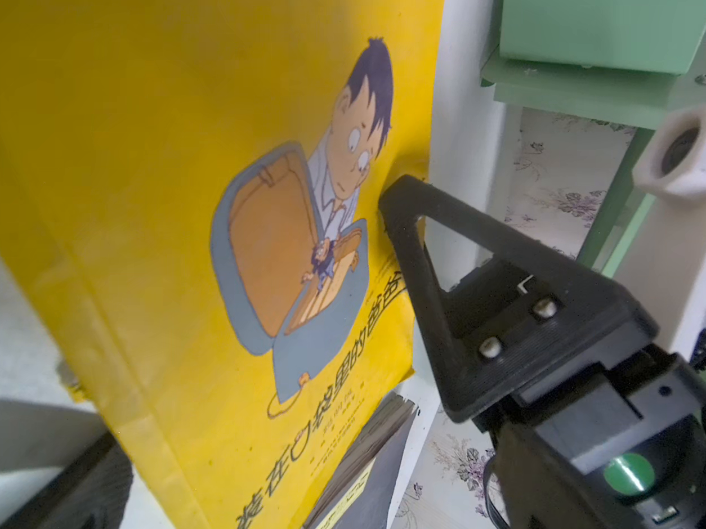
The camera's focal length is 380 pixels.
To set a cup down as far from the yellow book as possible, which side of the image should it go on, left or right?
right
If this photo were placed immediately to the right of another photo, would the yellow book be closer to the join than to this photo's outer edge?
yes
